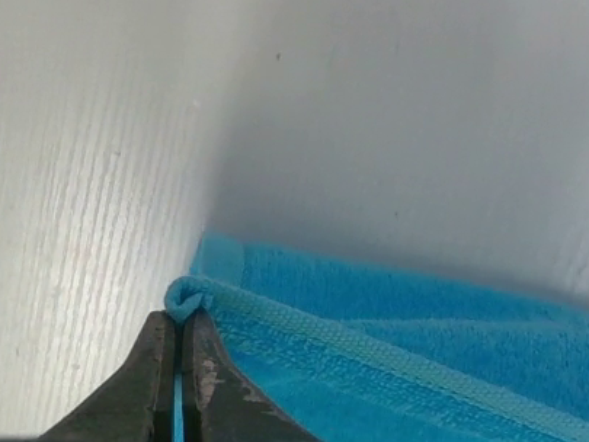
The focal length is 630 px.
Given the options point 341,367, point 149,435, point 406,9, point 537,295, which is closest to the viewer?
point 149,435

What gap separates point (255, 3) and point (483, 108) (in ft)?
0.271

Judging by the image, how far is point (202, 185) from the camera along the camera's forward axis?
0.215 m

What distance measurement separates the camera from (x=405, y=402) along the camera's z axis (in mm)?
194

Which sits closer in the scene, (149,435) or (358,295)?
(149,435)

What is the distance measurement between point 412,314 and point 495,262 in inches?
1.37

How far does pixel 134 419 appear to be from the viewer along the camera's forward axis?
80mm

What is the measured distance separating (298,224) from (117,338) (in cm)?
7.7

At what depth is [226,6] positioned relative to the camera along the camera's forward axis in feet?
0.677

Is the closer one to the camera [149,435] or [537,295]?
[149,435]

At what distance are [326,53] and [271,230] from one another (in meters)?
0.062

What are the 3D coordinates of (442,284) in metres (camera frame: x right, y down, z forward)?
(0.050, 0.022, 0.229)

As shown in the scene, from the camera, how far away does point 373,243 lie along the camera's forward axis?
0.225 m

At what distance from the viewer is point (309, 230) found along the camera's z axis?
0.222m

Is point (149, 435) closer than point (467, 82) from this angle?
Yes

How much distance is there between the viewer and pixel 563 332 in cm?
23.0

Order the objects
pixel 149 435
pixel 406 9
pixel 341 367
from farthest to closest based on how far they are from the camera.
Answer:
pixel 406 9, pixel 341 367, pixel 149 435

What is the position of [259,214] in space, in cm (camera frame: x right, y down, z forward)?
(-1.3, -0.2, 21.9)

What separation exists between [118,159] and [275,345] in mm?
87

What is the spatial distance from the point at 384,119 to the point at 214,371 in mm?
138

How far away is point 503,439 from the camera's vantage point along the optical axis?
0.674ft

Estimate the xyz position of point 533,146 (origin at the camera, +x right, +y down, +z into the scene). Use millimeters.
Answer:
(78, -25, 226)

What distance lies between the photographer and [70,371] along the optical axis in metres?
0.222
